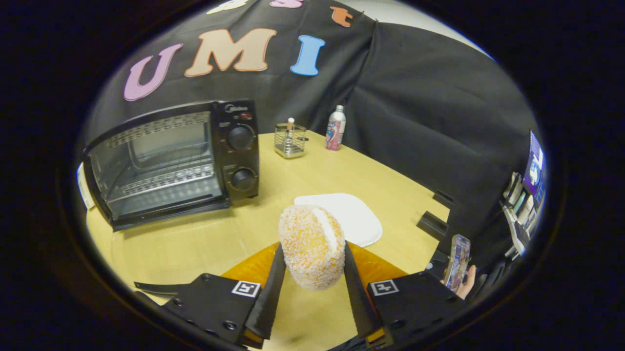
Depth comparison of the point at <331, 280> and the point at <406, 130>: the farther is the point at <406, 130>.
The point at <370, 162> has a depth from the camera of 23.5 inches.
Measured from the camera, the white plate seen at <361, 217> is 10.9 inches away.
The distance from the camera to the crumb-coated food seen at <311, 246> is 4.2 inches.
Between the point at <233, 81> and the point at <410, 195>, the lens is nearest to the point at <410, 195>.
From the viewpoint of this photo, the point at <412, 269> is 7.0 inches away.
